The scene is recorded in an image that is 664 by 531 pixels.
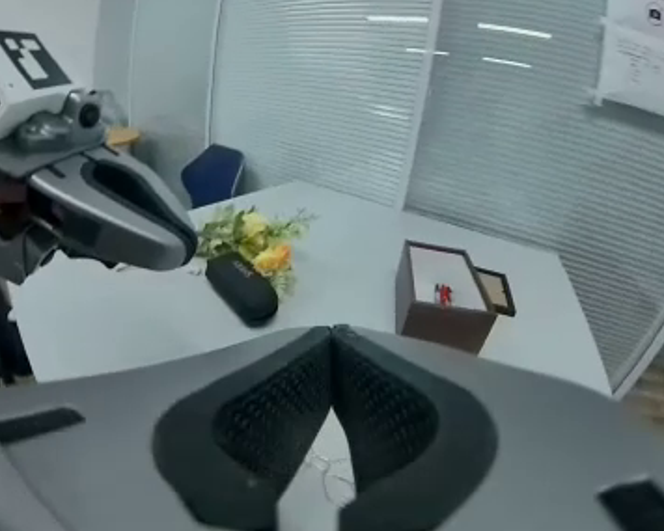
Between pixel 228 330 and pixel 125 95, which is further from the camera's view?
pixel 125 95

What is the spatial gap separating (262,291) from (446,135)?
2.538 feet

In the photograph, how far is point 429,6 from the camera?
63.4cm

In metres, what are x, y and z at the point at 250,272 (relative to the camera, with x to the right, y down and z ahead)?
(-0.129, 0.015, 0.449)

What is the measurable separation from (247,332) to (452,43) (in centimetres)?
97.7

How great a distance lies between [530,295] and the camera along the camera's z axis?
589 mm

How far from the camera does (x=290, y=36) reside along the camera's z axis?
897 millimetres

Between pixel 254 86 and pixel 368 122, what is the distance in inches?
23.36

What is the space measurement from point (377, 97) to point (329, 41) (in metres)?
0.305

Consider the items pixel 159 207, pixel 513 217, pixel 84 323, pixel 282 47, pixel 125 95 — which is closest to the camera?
pixel 159 207

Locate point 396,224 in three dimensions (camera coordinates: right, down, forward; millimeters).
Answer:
(198, -121, 850)

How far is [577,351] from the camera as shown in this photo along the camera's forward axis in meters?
0.441

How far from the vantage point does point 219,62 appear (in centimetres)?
111.9

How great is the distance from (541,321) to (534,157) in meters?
0.528

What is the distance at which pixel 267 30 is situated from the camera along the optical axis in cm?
92.9

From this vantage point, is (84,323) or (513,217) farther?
(513,217)

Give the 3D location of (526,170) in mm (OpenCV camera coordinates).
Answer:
(617, -269, 748)

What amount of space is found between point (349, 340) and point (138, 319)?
1.404 ft

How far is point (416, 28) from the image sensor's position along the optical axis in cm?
68.9

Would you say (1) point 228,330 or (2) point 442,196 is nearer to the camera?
(1) point 228,330

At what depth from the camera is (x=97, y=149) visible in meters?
0.161

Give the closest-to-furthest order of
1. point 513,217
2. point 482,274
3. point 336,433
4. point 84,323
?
1. point 336,433
2. point 84,323
3. point 482,274
4. point 513,217

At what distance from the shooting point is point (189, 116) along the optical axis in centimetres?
137.4
